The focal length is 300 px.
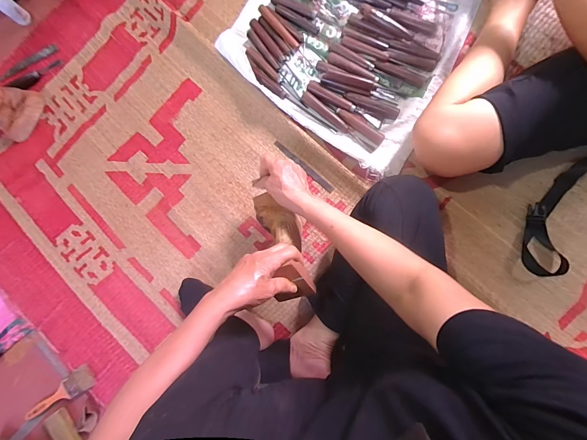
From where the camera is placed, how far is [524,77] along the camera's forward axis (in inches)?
20.38

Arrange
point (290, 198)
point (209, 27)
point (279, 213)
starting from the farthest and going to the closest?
point (209, 27), point (279, 213), point (290, 198)

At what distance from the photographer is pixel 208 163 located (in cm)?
66.7

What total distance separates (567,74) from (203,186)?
0.687m

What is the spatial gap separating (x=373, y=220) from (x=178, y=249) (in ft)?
1.342

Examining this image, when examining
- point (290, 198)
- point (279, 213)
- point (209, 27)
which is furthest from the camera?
point (209, 27)

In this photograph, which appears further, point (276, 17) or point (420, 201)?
point (276, 17)

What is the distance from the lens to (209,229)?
2.140 feet

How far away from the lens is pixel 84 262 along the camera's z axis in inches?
25.76

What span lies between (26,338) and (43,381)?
9.5 centimetres

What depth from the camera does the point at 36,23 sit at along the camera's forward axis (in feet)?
2.371

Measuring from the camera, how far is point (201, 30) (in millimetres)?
687

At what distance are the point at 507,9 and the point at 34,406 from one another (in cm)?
123.4

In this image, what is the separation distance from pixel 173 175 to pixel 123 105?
0.667ft

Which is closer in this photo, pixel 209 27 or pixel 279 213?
pixel 279 213

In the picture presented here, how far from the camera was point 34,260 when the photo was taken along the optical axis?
652mm

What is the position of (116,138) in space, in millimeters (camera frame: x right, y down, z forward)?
(-401, -185, 684)

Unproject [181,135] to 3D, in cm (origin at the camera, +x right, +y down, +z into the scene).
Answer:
(-25.0, -18.8, 67.5)

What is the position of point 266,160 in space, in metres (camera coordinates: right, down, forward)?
(-0.046, -0.102, 0.516)

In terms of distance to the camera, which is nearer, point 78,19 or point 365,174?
point 365,174

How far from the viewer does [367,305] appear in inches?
20.58

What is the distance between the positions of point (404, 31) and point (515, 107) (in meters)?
0.293

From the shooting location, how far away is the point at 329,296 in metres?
0.561
